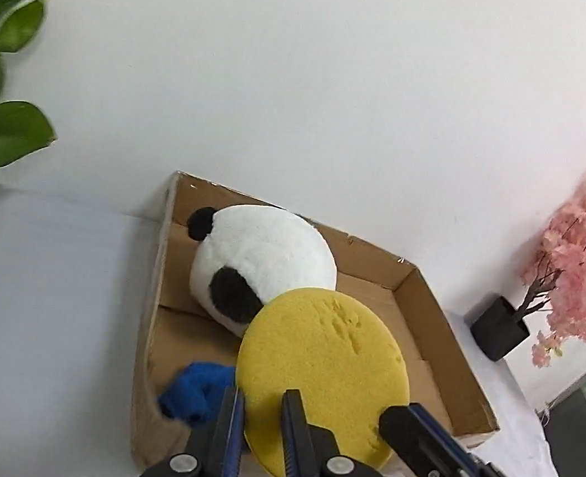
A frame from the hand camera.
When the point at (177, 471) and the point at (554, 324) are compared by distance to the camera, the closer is the point at (177, 471).
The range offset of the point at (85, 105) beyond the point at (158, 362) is 7.1 cm.
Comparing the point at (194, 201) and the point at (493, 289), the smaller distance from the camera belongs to the point at (194, 201).
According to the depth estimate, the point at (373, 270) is 59.1 cm from the camera.
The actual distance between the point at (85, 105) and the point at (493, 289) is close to 87.4 cm.
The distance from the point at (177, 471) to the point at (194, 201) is 40.6 cm.
